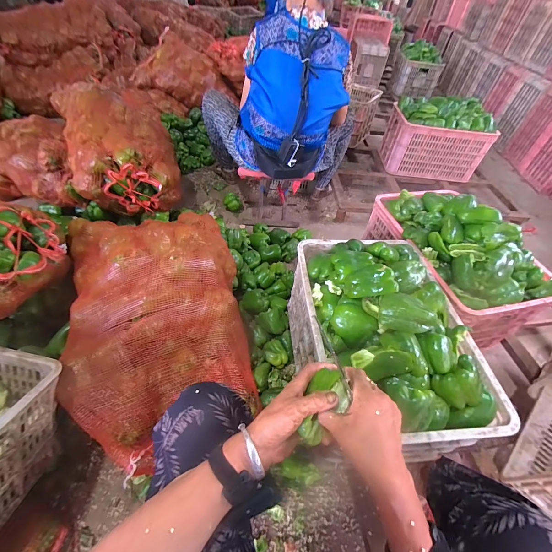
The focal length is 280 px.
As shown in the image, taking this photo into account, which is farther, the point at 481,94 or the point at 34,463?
the point at 481,94

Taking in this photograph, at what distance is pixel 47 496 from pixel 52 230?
71.2 centimetres

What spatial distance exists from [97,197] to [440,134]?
62.19 inches

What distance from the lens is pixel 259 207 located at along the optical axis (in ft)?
4.569

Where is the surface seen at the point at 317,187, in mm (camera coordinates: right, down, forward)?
(234, -495, 1579)

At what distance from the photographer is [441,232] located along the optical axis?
783 millimetres

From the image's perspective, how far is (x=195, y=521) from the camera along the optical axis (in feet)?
1.033

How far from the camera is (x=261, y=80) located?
913 millimetres

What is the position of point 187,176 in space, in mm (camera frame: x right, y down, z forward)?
(-542, -610, 1733)

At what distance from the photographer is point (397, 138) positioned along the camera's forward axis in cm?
149.4

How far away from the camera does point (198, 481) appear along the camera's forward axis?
1.085ft

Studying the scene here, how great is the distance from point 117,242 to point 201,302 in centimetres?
29.8

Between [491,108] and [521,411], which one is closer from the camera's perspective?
[521,411]

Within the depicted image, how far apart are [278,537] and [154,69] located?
230.7 centimetres

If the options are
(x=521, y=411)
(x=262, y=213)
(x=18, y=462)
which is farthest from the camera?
(x=262, y=213)

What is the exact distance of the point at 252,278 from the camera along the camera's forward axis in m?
1.051

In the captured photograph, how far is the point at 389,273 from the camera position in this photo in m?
0.576

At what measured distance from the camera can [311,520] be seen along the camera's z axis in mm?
694

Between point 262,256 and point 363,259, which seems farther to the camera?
point 262,256

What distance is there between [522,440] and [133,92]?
7.823 feet

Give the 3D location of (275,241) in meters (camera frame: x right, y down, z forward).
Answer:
(-0.003, -0.156, 1.274)

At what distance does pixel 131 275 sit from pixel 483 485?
0.839 metres

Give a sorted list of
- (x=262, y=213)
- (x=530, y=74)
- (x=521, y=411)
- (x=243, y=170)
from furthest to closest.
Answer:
(x=530, y=74)
(x=262, y=213)
(x=243, y=170)
(x=521, y=411)
